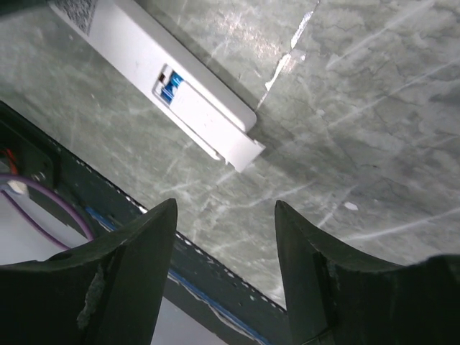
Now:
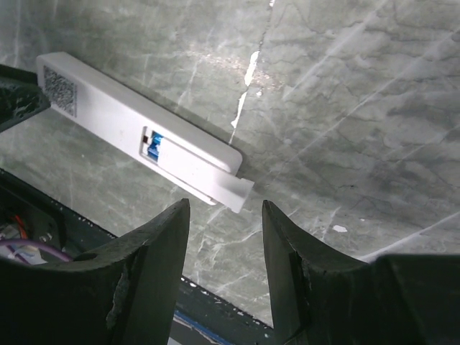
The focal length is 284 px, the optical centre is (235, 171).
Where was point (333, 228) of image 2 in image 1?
[345, 204]
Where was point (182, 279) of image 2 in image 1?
[178, 235]
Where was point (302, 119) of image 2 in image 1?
[341, 92]
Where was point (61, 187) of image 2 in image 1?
[62, 127]
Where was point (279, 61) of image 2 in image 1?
[333, 26]
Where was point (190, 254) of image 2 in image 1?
[192, 212]
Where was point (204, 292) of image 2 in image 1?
[198, 250]
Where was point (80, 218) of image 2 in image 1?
[79, 162]
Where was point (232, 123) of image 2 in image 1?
[266, 84]
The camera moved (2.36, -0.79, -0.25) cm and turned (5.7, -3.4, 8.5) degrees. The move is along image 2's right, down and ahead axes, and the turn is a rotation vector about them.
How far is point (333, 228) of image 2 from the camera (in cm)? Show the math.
Match in image 1: (345, 204)
Lens distortion: small
Without the rotation = (345, 204) rotated by (-5.7, 3.4, -8.5) degrees = (373, 215)
Shift in x = 373 - 333 = 40 px
Pixels from centre = 373 - 235 = 138 px
Depth = (focal length × move right - pixels from centre × move ahead) / shift = (284 × 2.36 - 138 × (-0.25)) / 40 = (670.24 - (-34.5)) / 40 = 704.74 / 40 = 17.6 cm
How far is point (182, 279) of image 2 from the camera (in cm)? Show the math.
Match in image 1: (178, 235)
Lens distortion: small
Without the rotation = (178, 235) rotated by (-5.7, 3.4, -8.5) degrees = (206, 271)
Shift in x = 206 - 182 = 24 px
Pixels from centre = 206 - 235 = -29 px
Depth = (focal length × move right - pixels from centre × move ahead) / shift = (284 × 2.36 - (-29) × (-0.25)) / 24 = (670.24 - 7.25) / 24 = 662.99 / 24 = 27.6 cm
